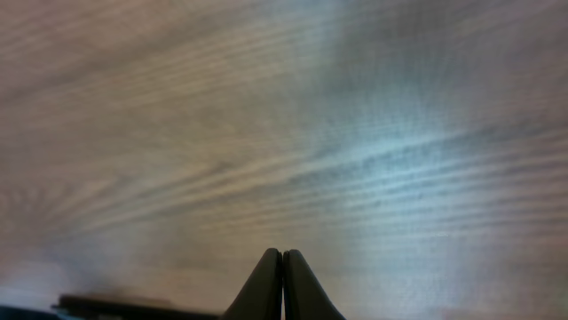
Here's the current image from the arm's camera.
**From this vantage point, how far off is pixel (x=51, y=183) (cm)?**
That's 28.0cm.

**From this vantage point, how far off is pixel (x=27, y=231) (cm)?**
That's 35.5cm.

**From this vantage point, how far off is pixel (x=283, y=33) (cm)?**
That's 14.5cm.

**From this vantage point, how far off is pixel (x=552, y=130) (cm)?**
That's 13.5cm.

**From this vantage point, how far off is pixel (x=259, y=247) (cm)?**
That's 24.4cm.

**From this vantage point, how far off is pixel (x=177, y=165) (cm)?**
That's 21.7cm.

